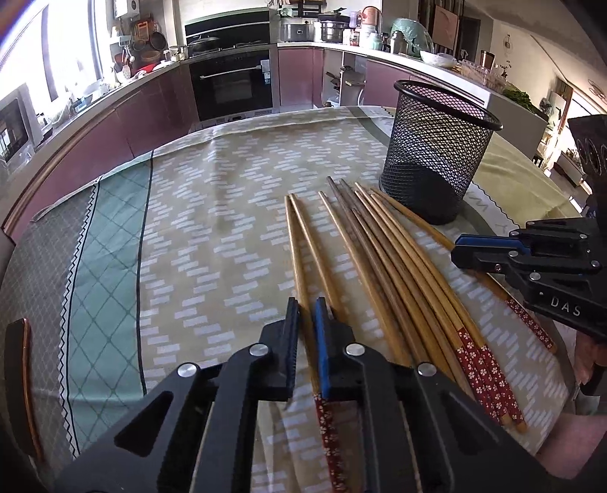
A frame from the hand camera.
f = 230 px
(1) From the tabletop at <213, 228>, how far is point <232, 379>? Answer in inches.
Solution: 5.0
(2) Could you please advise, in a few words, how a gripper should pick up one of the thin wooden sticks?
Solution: Gently, around the middle.
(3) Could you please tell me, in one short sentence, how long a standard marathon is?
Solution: A standard marathon is about 42.2 kilometres long.
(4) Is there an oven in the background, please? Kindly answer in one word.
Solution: Yes
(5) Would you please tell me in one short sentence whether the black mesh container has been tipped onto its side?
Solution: No, the mesh container is standing upright.
